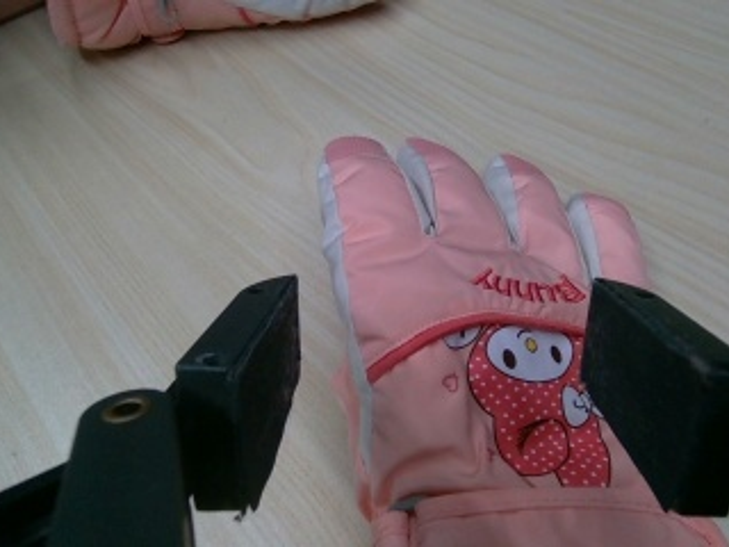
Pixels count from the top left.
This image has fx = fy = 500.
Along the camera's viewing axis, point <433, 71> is 0.253 metres out.
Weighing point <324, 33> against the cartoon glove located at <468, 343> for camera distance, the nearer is the cartoon glove located at <468, 343>.
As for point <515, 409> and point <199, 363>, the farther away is point <515, 409>.
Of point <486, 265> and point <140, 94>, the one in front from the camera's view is point <486, 265>.
